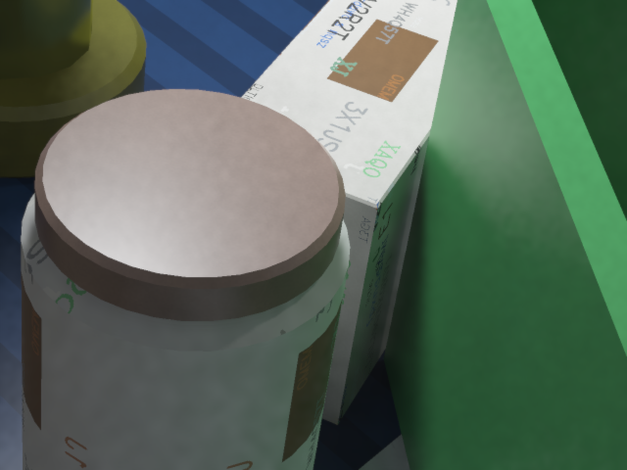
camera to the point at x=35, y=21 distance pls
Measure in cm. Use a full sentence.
Relative to the camera, the point at x=35, y=21 sits at a depth of 60.5 centimetres.

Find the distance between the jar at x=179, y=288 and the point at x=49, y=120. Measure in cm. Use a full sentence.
distance from the jar at x=179, y=288 to the point at x=49, y=120 is roughly 24.1 centimetres

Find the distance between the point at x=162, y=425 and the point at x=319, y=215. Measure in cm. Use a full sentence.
Between the point at x=162, y=425 and the point at x=319, y=215, the distance is 6.8 centimetres.

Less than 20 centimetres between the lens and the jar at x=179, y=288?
Nope.

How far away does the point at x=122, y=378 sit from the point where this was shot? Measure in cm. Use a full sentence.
The distance from the camera to the point at x=122, y=378 is 40.5 centimetres.

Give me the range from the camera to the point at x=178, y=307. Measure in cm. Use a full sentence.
The distance from the camera to the point at x=178, y=307 is 39.0 centimetres.

